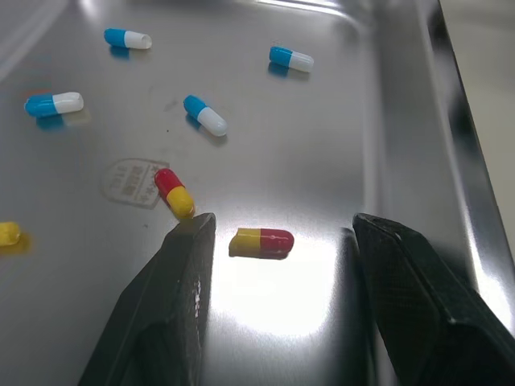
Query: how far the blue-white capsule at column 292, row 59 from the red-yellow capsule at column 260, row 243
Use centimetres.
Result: 9.0 cm
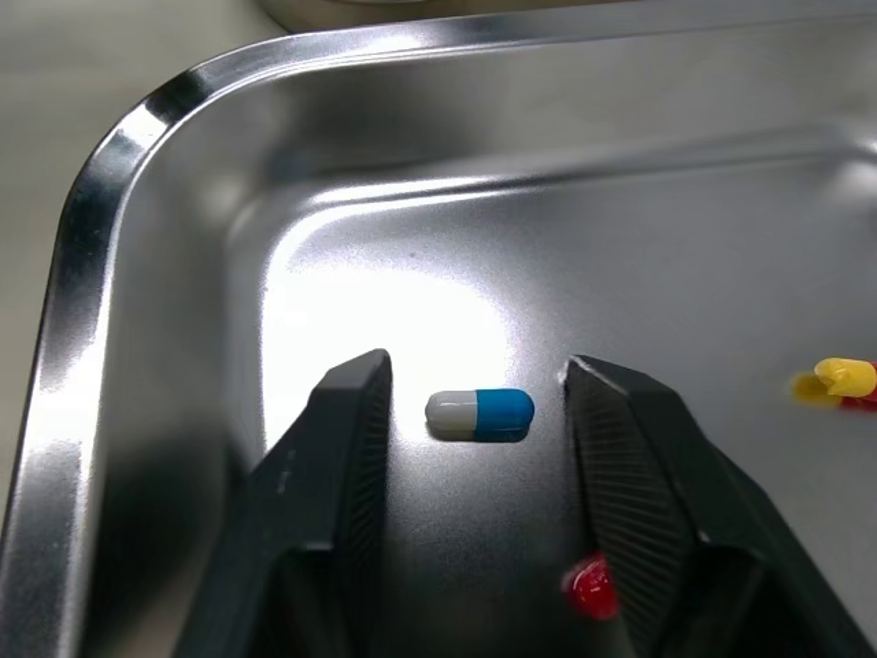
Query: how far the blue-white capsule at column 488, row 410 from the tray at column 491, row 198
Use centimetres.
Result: 5.1 cm
